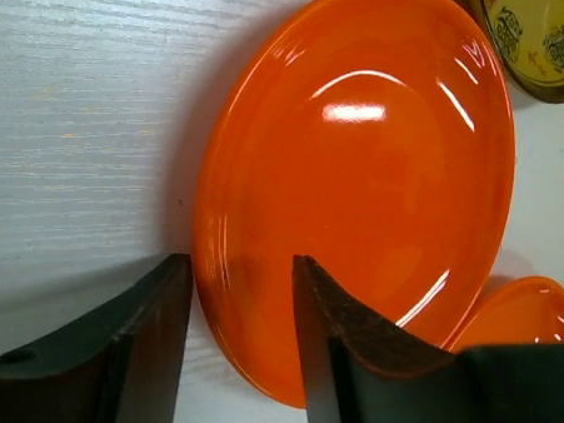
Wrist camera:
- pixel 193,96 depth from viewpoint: 141 mm
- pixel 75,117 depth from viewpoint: 123 mm
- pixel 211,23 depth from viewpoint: 140 mm
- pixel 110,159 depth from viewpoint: 131 mm
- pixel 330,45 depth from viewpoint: 155 mm
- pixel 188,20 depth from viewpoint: 136 mm
